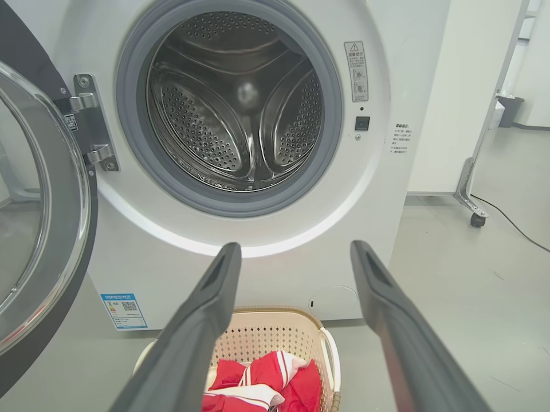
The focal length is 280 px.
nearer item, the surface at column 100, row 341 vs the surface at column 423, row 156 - the surface at column 100, row 341
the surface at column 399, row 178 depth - 44.6 centimetres
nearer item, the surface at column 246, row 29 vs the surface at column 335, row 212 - the surface at column 246, row 29
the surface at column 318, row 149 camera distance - 43.3 centimetres
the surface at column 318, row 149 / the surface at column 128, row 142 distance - 28.8 centimetres
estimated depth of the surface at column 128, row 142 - 43.3 centimetres
